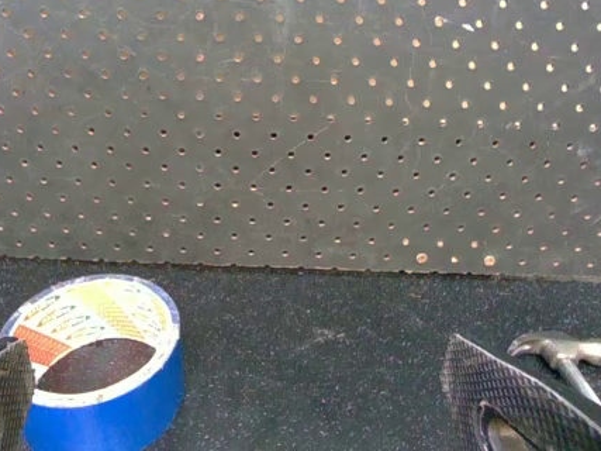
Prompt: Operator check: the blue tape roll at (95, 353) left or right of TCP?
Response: Confirmed: left.

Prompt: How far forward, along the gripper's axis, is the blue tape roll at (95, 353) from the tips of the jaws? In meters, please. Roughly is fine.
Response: 0.13 m.

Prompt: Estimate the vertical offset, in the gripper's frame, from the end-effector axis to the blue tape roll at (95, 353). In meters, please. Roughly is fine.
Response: Shift 0.14 m down.

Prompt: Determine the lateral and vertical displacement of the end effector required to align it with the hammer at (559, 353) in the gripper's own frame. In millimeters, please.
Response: It's 185 mm right and 131 mm down.

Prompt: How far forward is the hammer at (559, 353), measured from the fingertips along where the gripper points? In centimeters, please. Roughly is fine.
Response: About 12 cm along the axis.

